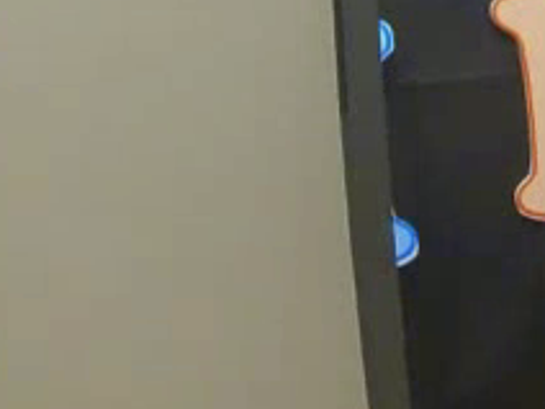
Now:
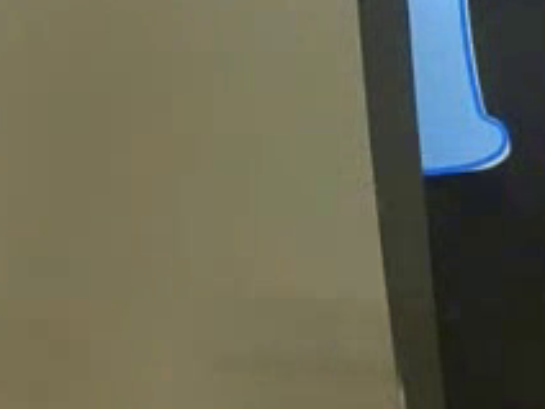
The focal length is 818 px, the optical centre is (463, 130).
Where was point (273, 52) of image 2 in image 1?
[278, 175]
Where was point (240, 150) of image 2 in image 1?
[249, 256]
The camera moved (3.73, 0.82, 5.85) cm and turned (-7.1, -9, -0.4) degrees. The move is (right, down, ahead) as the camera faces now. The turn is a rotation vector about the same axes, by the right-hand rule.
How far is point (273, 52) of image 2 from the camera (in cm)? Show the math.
In image 1: (278, 175)
Lens distortion: too large to triangulate
Depth by eye ≈ 24.7 cm
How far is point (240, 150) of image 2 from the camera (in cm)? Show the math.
In image 1: (249, 256)
Lens distortion: too large to triangulate
Depth by eye ≈ 25.0 cm
